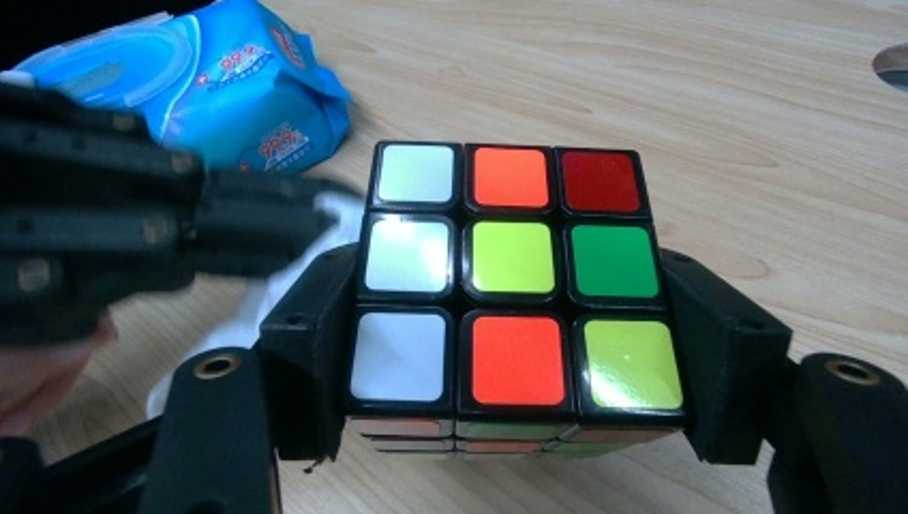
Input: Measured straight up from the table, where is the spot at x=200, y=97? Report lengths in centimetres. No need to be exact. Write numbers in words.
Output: Six centimetres.
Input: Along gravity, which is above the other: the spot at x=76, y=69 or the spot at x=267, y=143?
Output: The spot at x=76, y=69.
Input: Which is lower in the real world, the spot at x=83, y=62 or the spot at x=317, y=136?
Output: The spot at x=317, y=136.
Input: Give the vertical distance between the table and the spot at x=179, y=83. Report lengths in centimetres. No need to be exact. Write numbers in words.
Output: Six centimetres.
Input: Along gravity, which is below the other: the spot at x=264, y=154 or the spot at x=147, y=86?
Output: The spot at x=264, y=154.
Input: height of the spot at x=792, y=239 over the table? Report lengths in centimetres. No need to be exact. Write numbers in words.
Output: Zero centimetres.
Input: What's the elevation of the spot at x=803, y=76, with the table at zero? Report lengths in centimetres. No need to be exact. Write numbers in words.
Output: Zero centimetres.
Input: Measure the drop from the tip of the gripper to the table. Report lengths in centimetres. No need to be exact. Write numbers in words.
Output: Eight centimetres.
